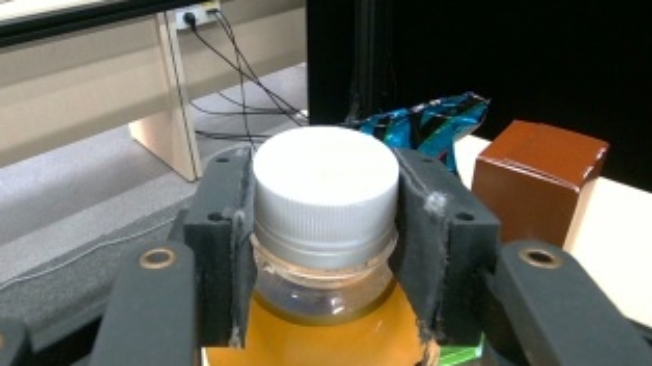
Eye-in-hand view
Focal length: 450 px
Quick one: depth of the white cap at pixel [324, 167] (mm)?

91 mm from the camera.

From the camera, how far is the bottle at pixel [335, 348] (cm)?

Maybe 8.8 cm.

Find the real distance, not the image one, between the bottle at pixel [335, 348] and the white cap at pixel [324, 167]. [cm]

About 3.5 cm apart.

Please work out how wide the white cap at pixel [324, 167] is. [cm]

I'd estimate 2.7 cm.

